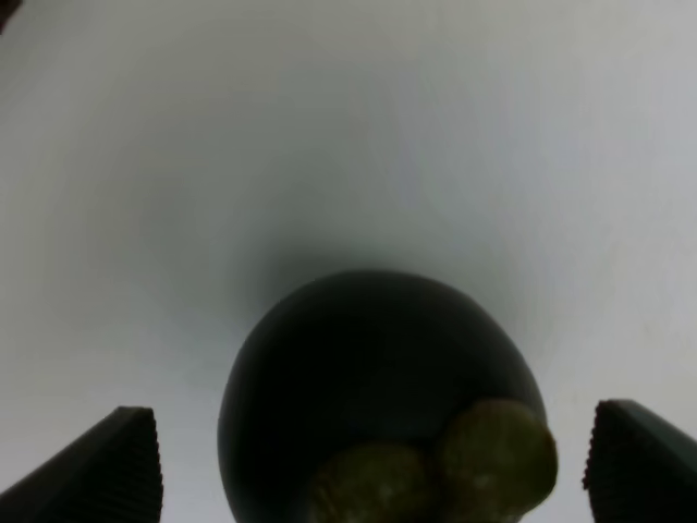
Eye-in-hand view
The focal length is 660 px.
distance from the dark mangosteen at x=370, y=361 to the spot at pixel x=447, y=26 is roughly 7 cm
distance from the spot at pixel x=579, y=326 to the spot at pixel x=450, y=114 is roughly 5 cm
distance from the spot at pixel x=632, y=108 to the spot at pixel x=399, y=16 is roughly 5 cm
distance from the spot at pixel x=192, y=116 to the spot at pixel x=54, y=364 is roughly 7 cm
The camera's distance to the spot at pixel x=450, y=114 is greater than its distance to the dark mangosteen at x=370, y=361 by 3 cm.
The spot at pixel x=447, y=26 lies at roughly 14 cm from the camera.
Given the spot at pixel x=399, y=16 and the spot at pixel x=54, y=364, the farther one from the lens is the spot at pixel x=54, y=364.
Measured from the camera, the spot at pixel x=192, y=116 is 14 cm away.
